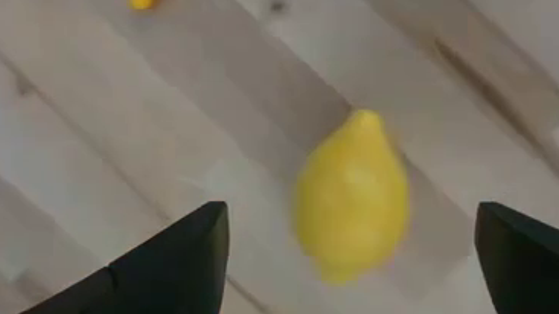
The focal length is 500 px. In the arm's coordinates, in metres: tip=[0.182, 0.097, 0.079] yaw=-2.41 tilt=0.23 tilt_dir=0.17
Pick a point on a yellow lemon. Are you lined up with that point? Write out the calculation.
Yellow lemon: pixel (352, 197)
Where the gripper would land: (387, 144)
Gap right in the picture: about -0.011 m
Gap up in the picture: about -0.017 m
Picture right, in the arm's axes = (cos(yaw), sin(yaw)) = (cos(-2.41), sin(-2.41)) = (-0.744, -0.668)
Picture up, in the arm's axes = (-sin(yaw), cos(yaw)) = (0.668, -0.744)
Move = gap right * picture right + gap up * picture up = -0.011 * (-0.744, -0.668) + (-0.017) * (0.668, -0.744) = (-0.003, 0.020) m
Goal = tip + move = (0.182, 0.097) + (-0.003, 0.020) = (0.179, 0.117) m
Distance to move = sqrt((-0.003)^2 + 0.020^2) = 0.02022 m
Lined up (within 0.02 m)? 0.02022 >= 0.02, so no
